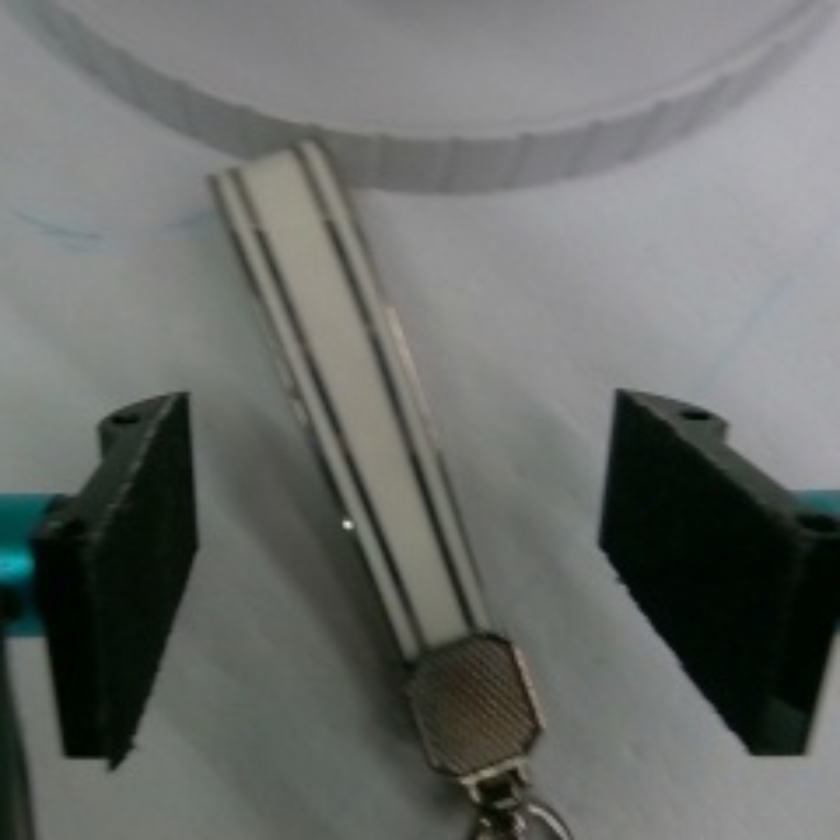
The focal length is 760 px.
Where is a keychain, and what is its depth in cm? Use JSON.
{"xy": [330, 320], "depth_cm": 10.2}
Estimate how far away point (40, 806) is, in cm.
10.6
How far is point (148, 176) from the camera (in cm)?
12.5
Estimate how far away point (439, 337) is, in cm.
12.0
